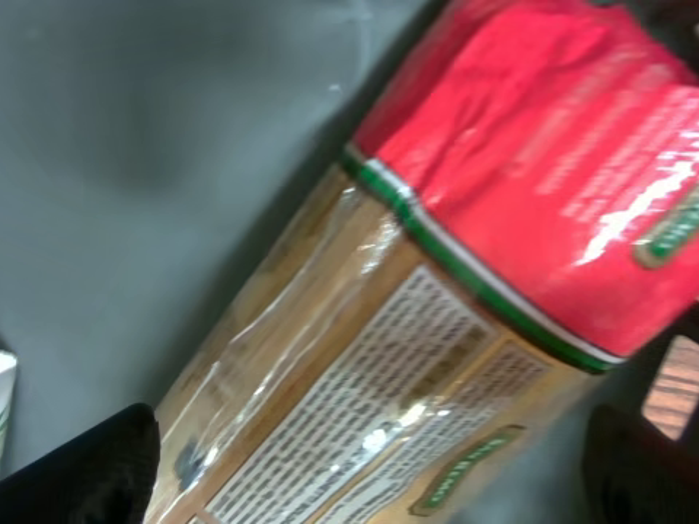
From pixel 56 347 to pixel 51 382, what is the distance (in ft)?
0.041

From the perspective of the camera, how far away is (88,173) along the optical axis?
0.128 m

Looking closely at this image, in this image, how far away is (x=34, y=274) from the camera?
136 mm

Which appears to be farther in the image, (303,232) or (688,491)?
(303,232)

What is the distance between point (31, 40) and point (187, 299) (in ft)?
0.248

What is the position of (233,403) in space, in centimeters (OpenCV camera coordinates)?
(-2.6, 3.2, 10.8)

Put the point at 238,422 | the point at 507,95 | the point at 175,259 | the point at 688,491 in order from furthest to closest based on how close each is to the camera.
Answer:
the point at 175,259 → the point at 238,422 → the point at 507,95 → the point at 688,491

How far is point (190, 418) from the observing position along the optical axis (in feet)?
0.386

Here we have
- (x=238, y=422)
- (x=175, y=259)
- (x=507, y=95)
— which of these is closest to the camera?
(x=507, y=95)

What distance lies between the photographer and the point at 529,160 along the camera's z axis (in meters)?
0.080

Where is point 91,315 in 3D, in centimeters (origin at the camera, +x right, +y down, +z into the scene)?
(-7.6, 1.6, 14.1)

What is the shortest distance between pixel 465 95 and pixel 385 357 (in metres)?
0.052

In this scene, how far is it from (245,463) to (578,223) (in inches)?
3.36

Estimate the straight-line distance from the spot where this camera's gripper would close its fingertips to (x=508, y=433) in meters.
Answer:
0.033

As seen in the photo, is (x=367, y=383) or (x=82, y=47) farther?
(x=82, y=47)

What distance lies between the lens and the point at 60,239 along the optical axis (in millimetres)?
133

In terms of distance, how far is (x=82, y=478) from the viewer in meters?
0.072

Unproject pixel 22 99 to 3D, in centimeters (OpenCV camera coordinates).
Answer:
(-8.3, -4.1, 12.1)

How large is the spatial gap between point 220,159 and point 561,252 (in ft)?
0.293

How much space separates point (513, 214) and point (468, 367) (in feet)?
0.098

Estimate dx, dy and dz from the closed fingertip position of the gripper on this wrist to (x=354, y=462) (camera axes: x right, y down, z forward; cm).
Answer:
(-0.1, 0.8, 0.5)

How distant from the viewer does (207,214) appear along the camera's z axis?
0.132 meters

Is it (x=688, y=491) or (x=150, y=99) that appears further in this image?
(x=150, y=99)

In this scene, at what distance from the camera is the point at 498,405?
0.094 meters

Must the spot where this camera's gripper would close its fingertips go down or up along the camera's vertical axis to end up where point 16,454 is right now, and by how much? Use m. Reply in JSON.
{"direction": "down", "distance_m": 0.029}

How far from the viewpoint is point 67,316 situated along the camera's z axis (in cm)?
14.1

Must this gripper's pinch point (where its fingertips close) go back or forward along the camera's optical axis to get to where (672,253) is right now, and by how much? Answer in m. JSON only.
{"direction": "back", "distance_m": 0.017}
